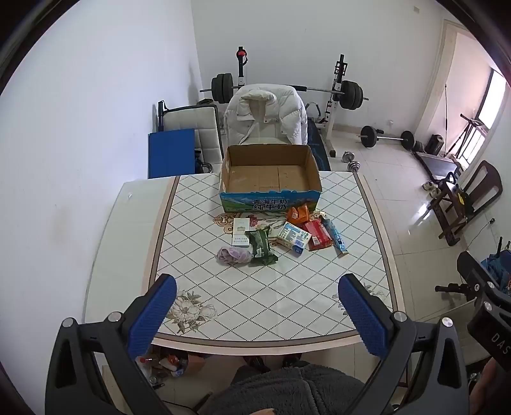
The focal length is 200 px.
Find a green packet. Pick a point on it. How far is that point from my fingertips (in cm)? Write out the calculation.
Where the fingertips would meet: pixel (256, 266), depth: about 13.1 cm
Green packet: pixel (263, 255), depth: about 58.5 cm
Forward = object depth - fingertip depth = 58.5 - 13.1 = 45.4 cm
Right of the fingertips: about 2.0 cm
Down from the fingertips: about 8.6 cm
Distance = sqrt(forward^2 + right^2 + down^2) = sqrt(45.4^2 + 2.0^2 + 8.6^2) = 46.3 cm
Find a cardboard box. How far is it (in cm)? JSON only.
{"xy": [270, 177], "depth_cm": 77.3}
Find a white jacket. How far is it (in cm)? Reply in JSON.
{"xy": [284, 108], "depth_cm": 121.4}
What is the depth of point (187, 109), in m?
1.01
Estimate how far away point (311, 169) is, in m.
0.71
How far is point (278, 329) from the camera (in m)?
0.47
